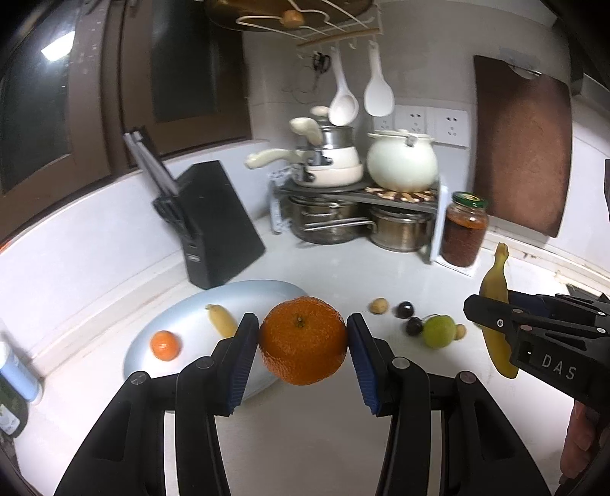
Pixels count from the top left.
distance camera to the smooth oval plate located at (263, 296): 39.2 centimetres.
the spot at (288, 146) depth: 61.1 centimetres.
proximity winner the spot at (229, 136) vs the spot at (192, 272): The spot at (192, 272).
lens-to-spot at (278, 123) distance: 56.4 centimetres.
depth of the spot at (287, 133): 59.0 centimetres.
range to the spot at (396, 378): 6.7 centimetres.
